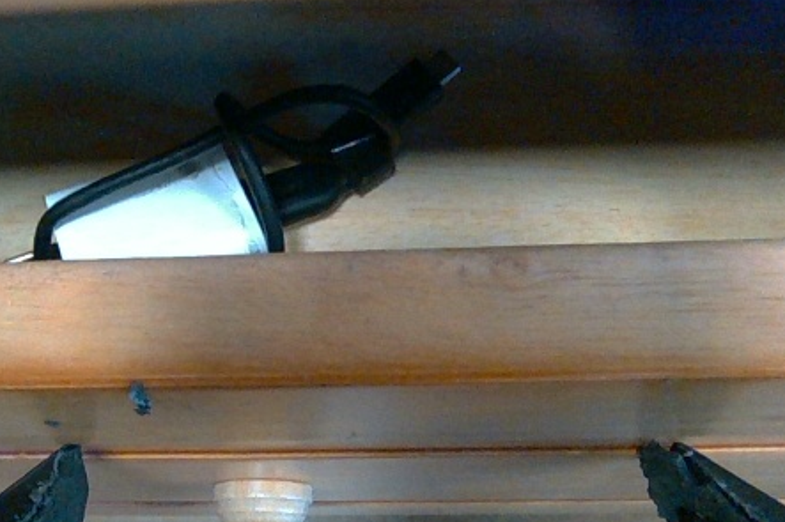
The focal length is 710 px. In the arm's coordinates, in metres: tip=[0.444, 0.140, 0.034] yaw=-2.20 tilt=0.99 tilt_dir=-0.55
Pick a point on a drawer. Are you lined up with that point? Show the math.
Drawer: at (303, 310)
Going straight down, the gripper lands at: (357, 460)
Gap right in the image: about -0.004 m
Gap up in the image: about 0.011 m
Image right, in the arm's axes = (cos(yaw), sin(yaw)) = (cos(-2.20), sin(-2.20)) = (-0.589, -0.808)
Image up, in the arm's axes = (-sin(yaw), cos(yaw)) = (0.808, -0.589)
Move = gap right * image right + gap up * image up = -0.004 * (-0.589, -0.808) + 0.011 * (0.808, -0.589) = (0.011, -0.003) m
Target = tip + move = (0.444, 0.140) + (0.011, -0.003) = (0.455, 0.137) m
Length of the move = sqrt(0.011^2 + (-0.003)^2) = 0.011 m
Lined up (within 0.02 m)? 0.011 < 0.02, so yes
